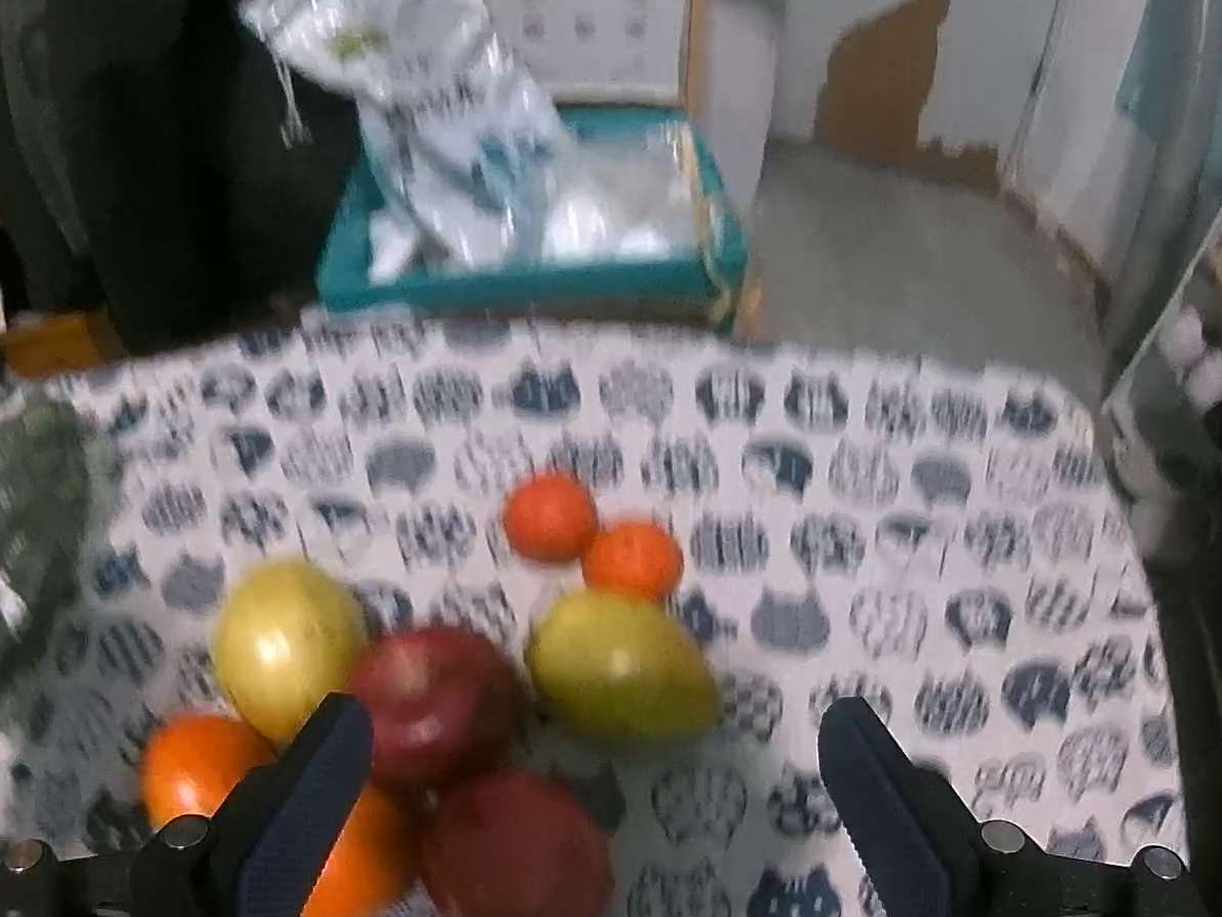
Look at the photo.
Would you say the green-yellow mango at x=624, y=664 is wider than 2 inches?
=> yes
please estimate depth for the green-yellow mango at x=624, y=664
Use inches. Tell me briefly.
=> About 9.1 inches from the camera.
